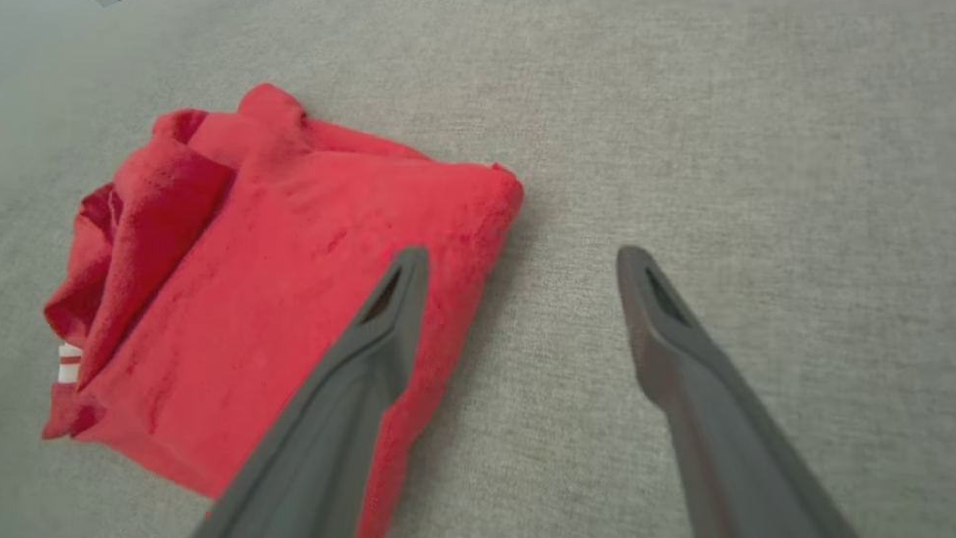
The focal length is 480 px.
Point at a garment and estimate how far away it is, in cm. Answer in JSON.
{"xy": [247, 227], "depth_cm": 18.0}
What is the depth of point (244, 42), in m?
0.35
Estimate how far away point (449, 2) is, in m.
0.30
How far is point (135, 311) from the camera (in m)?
0.18
